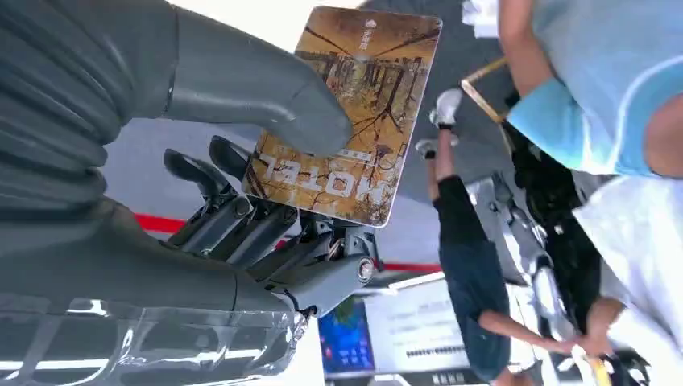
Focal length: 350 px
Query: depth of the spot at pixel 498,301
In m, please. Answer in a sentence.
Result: The camera is separated from the spot at pixel 498,301 by 1.488 m.
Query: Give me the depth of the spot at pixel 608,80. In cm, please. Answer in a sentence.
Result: The spot at pixel 608,80 is at a depth of 51.3 cm.
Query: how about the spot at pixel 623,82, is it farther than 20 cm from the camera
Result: yes
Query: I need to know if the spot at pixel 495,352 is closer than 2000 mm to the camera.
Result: yes
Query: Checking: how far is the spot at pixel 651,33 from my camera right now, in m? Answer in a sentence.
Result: The range from the camera to the spot at pixel 651,33 is 0.484 m.
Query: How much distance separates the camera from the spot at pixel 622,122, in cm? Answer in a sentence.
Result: The spot at pixel 622,122 lies at roughly 50.3 cm from the camera.
